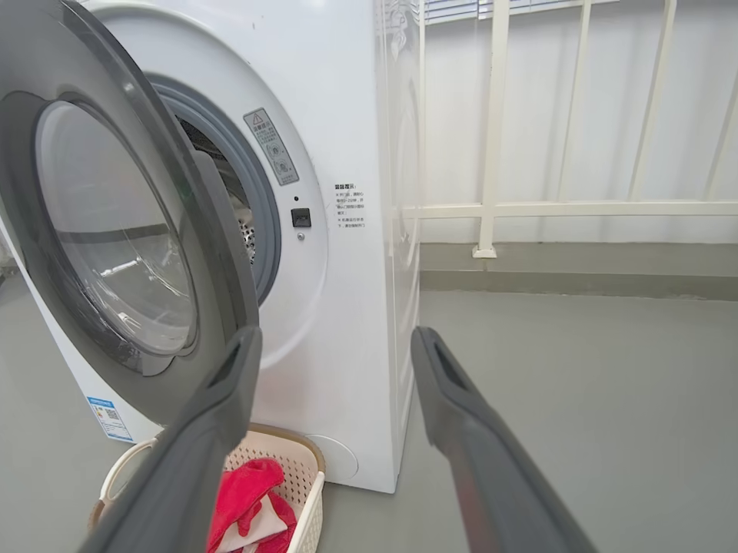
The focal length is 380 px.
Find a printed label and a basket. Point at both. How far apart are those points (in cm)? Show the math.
Printed label: pixel (257, 120), depth ≈ 40.1 cm
Basket: pixel (271, 442), depth ≈ 55.9 cm
Gap across the image ≈ 41.5 cm
Depth gap = 55.9 − 40.1 = 15.8 cm
Total distance = √(gap across the image² + depth gap²) = √(41.5² + 15.8²) = 44.4 cm
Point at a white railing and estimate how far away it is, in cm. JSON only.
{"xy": [555, 208], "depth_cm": 110.5}
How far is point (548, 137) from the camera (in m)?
1.10
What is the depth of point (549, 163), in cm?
113.4
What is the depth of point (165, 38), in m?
0.39
